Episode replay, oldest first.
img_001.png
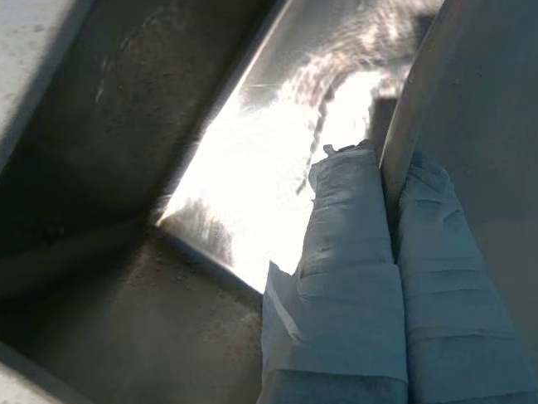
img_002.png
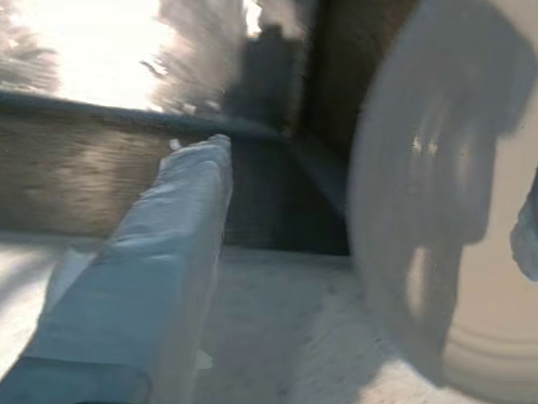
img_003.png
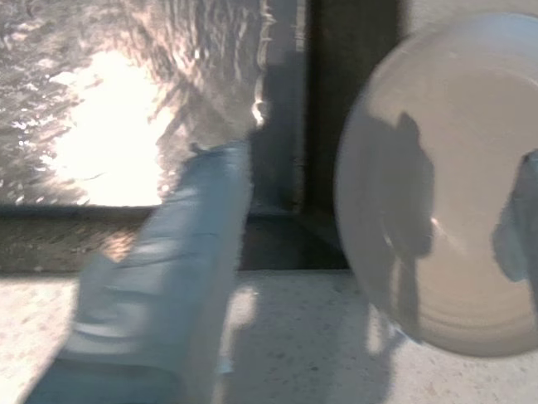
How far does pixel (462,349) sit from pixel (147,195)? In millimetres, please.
My estimate is 311 mm.

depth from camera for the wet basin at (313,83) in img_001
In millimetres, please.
It's 419 mm away.

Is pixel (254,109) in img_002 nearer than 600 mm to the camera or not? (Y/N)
Y

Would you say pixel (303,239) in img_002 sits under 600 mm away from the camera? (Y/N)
Y

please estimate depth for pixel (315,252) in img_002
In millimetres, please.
Roughly 218 mm.

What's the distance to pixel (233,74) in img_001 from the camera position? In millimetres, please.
Its depth is about 422 mm.

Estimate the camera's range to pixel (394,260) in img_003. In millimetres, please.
Approximately 296 mm.

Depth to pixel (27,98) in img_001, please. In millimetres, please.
247 mm from the camera.

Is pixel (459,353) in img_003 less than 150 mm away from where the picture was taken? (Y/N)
N

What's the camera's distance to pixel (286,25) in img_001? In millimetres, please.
It's 419 mm away.

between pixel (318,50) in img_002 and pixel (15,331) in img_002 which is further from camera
Pixel (318,50) in img_002 sits farther back.

